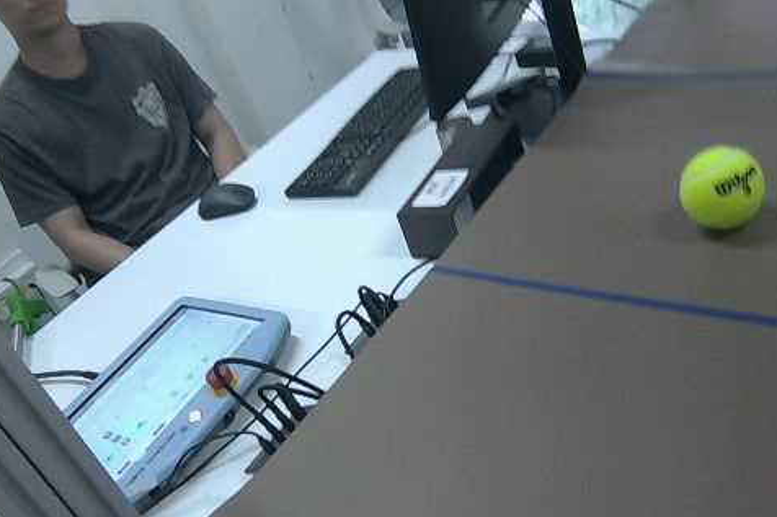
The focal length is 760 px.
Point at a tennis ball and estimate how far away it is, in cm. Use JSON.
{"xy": [720, 181], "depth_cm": 63.6}
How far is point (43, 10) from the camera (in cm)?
138.9
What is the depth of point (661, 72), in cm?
93.7
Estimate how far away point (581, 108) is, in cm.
93.3
